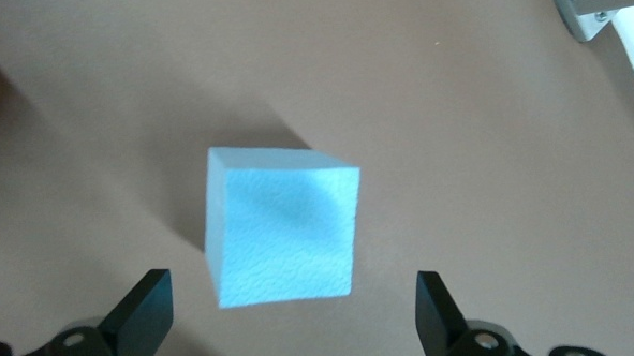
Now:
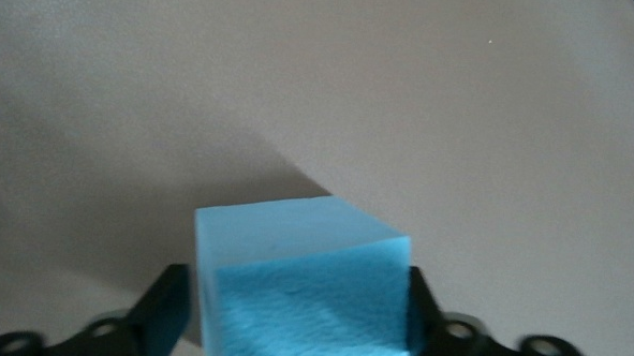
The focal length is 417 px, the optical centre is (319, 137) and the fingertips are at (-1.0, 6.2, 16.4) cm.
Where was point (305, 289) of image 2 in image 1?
[283, 193]
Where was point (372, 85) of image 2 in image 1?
[341, 68]
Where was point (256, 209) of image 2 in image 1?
[252, 150]
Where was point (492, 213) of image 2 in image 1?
[430, 181]
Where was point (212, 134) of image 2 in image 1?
[221, 92]
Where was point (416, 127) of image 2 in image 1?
[374, 105]
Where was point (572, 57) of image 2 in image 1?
[506, 62]
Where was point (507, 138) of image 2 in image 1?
[446, 123]
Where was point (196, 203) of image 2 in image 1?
[208, 142]
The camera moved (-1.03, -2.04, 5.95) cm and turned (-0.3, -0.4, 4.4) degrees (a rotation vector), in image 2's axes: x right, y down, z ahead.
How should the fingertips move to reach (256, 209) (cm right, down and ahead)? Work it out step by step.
Same point in image 1: (252, 150)
Lens distortion: small
With the camera's turn undone = (252, 150) rotated by (0.3, 0.4, -4.4) degrees = (256, 153)
Parallax in y = 153 - 209 = -56 px
Pixels from centre = 153 - 137 = 16 px
Depth = (focal length * move down - pixels from centre * move ahead) / parallax = (417 * (-2.04) - 16 * 5.95) / (-56) = (-850.68 - 95.2) / (-56) = -945.88 / (-56) = 16.9 cm
Right of the camera = (x - centre x) * depth / focal length = (256 - 319) * 16.9 / 417 = -2.6 cm
Down from the camera = (y - centre y) * depth / focal length = (209 - 137) * 16.9 / 417 = 2.9 cm
Offset = (right, down, depth) - fingertips = (-2.6, 2.9, 16.9) - (-1.0, 6.2, 16.4) = (-1.6, -3.3, 0.5) cm
Between the fingers? no
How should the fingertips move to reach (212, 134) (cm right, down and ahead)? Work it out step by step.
Same point in image 1: (221, 92)
Lens distortion: small
With the camera's turn undone = (221, 92) rotated by (0.3, 0.4, -4.4) degrees = (221, 97)
Parallax in y = 97 - 134 = -37 px
Pixels from centre = 97 - 137 = -40 px
Depth = (focal length * move down - pixels from centre * move ahead) / parallax = (417 * (-2.04) - (-40) * 5.95) / (-37) = (-850.68 - (-238)) / (-37) = -612.68 / (-37) = 16.6 cm
Right of the camera = (x - centre x) * depth / focal length = (212 - 319) * 16.6 / 417 = -4.3 cm
Down from the camera = (y - centre y) * depth / focal length = (134 - 137) * 16.6 / 417 = -0.1 cm
Offset = (right, down, depth) - fingertips = (-4.3, -0.1, 16.6) - (-1.0, 6.2, 16.4) = (-3.3, -6.3, 0.2) cm
Between the fingers? no
